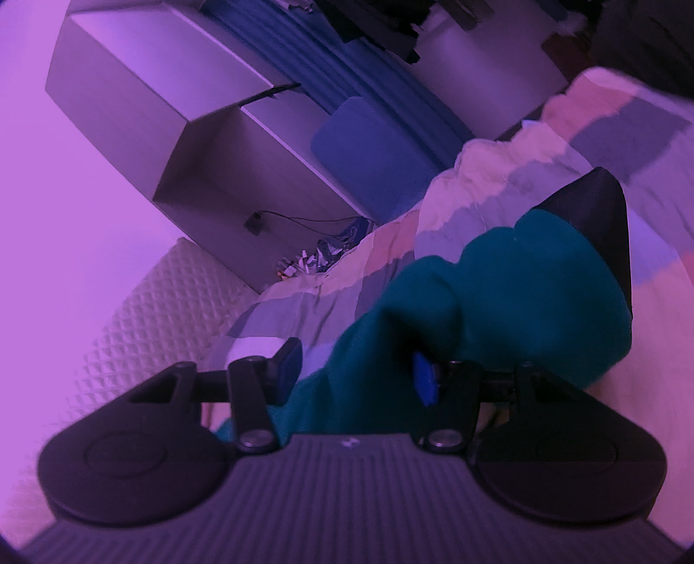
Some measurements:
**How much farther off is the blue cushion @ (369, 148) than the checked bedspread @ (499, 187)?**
2.8 ft

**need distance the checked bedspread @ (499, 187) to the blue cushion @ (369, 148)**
3.2 ft

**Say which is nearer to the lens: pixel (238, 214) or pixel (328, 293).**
pixel (328, 293)

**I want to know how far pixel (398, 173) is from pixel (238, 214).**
2.8 ft

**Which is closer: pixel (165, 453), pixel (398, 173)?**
pixel (165, 453)

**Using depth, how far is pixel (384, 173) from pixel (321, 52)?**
3.9 ft

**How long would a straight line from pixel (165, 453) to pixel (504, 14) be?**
8.4 ft

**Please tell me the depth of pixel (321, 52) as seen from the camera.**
6.0 ft

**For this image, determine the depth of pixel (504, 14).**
4.9 ft

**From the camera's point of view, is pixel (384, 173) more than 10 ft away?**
nope

